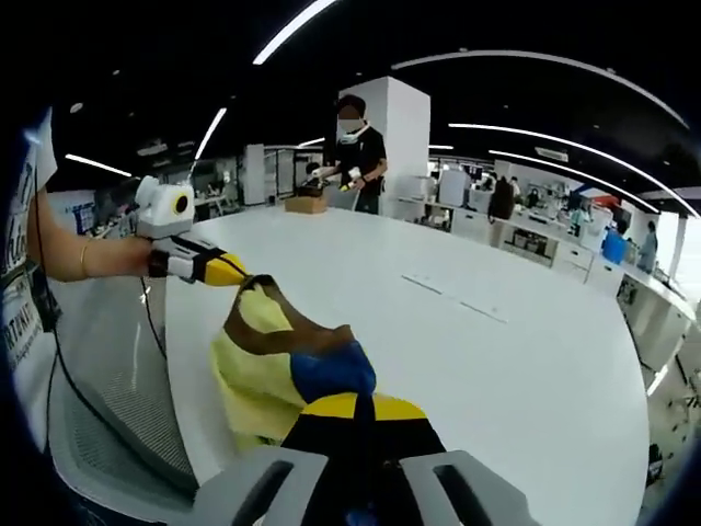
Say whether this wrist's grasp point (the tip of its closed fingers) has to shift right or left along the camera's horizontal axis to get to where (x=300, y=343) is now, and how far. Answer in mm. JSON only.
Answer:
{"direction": "left", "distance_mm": 48}

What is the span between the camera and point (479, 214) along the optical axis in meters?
2.042

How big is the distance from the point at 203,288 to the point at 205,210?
16.507 feet

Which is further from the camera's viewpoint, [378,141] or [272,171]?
[272,171]

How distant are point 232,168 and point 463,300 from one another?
621.7cm

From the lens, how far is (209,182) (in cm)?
449.6

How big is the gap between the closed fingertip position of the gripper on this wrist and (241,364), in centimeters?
9.2

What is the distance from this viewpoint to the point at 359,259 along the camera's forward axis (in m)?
0.705

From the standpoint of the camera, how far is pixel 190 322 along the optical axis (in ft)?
1.253

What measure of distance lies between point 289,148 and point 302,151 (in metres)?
0.378

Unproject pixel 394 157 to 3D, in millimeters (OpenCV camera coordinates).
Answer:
(465, -1665, 2707)

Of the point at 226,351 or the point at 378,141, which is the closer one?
the point at 226,351

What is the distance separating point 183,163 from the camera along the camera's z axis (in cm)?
402.2

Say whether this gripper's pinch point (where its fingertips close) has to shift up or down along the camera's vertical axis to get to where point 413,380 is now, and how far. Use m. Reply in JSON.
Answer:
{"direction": "down", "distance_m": 0.077}

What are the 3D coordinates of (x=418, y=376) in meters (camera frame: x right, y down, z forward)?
(0.083, 0.129, 0.299)

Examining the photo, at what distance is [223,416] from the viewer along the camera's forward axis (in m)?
0.221

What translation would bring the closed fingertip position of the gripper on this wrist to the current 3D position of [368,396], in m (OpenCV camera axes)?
(-0.007, 0.001, -0.020)

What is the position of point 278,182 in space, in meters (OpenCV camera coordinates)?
(-2.104, -2.650, 5.397)

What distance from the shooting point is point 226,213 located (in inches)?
187.15

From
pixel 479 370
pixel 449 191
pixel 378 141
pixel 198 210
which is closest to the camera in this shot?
pixel 479 370

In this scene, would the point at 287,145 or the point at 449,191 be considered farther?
the point at 287,145

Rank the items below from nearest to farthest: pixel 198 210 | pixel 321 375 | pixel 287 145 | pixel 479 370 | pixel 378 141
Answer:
pixel 321 375
pixel 479 370
pixel 378 141
pixel 198 210
pixel 287 145

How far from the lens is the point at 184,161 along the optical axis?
401.3cm

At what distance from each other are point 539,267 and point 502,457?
815mm

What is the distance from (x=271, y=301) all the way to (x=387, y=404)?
0.401 feet

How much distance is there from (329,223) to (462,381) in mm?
1028

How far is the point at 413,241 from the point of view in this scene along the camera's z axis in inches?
35.32
